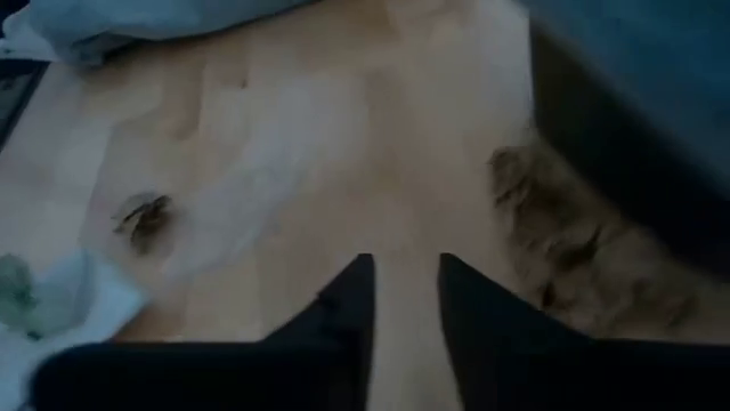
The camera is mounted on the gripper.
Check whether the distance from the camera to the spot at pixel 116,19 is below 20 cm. no
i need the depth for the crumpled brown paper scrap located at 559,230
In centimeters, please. 17.3
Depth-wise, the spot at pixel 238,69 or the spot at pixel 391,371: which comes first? spot at pixel 391,371
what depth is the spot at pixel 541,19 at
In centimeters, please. 14.2
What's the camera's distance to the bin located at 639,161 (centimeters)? 14.3
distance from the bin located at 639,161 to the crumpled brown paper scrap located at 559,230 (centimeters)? 4.5
